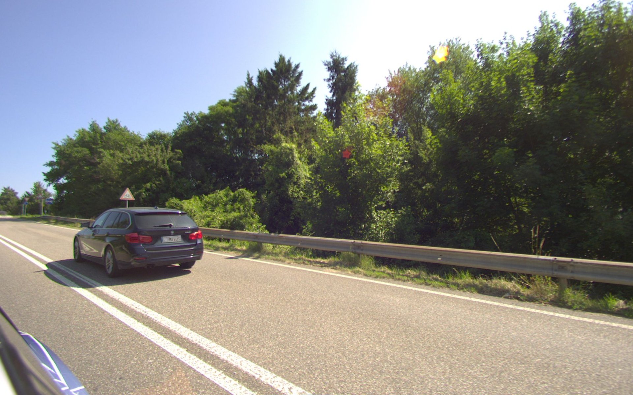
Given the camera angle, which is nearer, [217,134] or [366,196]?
[366,196]

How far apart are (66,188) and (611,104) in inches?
2337

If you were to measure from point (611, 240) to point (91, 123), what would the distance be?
5305 centimetres

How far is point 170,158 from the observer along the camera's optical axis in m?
33.4

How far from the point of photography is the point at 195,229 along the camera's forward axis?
5.85m

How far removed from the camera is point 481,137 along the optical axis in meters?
12.0

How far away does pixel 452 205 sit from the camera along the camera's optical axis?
12.0m

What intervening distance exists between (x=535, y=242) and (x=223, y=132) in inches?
1449

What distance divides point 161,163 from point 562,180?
32.0 meters

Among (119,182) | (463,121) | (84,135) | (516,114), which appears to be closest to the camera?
(516,114)

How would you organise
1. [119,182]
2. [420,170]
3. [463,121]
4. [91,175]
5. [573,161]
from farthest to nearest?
[91,175] > [119,182] > [420,170] > [463,121] > [573,161]

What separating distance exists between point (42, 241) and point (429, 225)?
17.7 m

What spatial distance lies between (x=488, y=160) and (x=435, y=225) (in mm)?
4170

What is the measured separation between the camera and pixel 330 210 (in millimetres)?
13902

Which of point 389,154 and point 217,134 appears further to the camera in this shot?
point 217,134

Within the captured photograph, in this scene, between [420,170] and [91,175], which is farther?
[91,175]

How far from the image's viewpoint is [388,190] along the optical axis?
12960 mm

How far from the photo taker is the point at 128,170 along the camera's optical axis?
32.8 meters

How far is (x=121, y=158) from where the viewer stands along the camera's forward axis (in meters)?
33.1

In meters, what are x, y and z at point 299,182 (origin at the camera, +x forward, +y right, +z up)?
(20.52, -0.74, 0.87)

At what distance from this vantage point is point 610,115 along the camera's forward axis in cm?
1058

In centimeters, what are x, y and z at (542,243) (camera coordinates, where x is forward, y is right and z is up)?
(1075, 756, -151)

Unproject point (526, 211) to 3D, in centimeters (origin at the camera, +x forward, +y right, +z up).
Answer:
(1135, 741, -52)
